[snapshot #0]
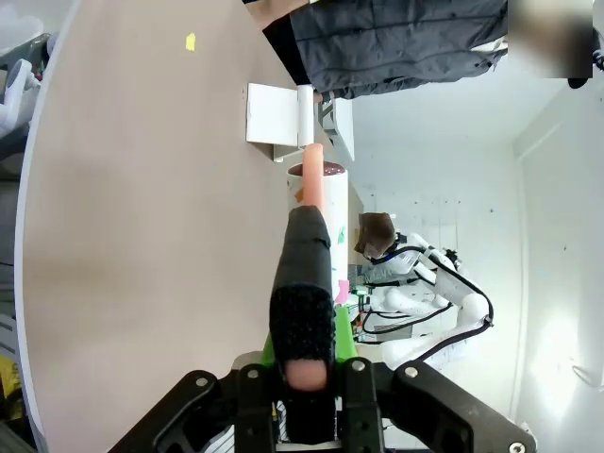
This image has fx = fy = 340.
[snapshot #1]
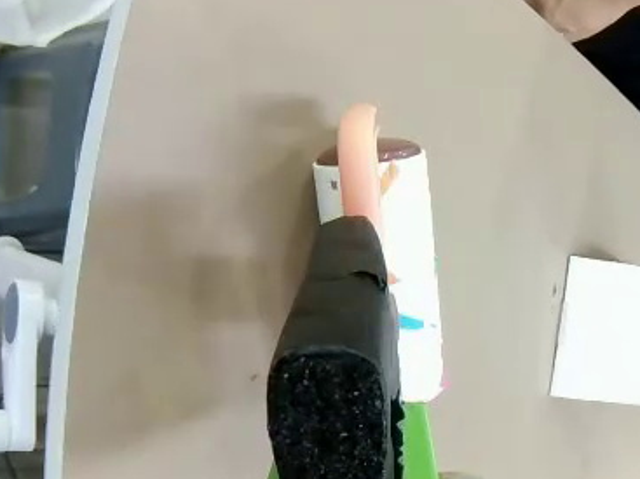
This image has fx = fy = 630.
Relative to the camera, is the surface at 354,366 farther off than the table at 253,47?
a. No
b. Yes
a
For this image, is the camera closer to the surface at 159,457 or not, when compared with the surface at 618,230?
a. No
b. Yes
b
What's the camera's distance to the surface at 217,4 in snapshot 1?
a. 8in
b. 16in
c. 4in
a
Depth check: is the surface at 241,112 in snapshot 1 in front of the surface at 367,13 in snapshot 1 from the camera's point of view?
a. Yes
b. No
a
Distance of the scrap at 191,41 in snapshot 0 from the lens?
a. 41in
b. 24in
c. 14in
c
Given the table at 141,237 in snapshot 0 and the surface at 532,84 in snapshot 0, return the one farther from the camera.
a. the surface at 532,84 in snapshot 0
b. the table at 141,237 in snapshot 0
a
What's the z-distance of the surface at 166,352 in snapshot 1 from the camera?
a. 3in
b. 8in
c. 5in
b
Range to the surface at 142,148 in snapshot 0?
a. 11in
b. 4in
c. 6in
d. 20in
a
